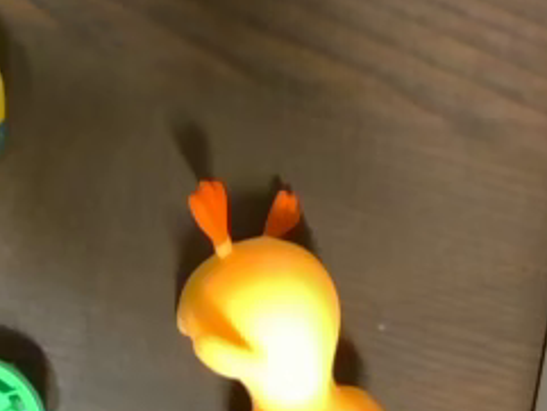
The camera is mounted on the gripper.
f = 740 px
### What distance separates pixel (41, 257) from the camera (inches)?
About 10.4 in.

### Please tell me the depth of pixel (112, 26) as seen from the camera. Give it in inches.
About 11.1 in.

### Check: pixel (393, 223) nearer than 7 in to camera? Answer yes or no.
No.

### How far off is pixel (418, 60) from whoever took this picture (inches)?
About 12.5 in.

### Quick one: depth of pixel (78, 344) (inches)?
About 10.4 in.

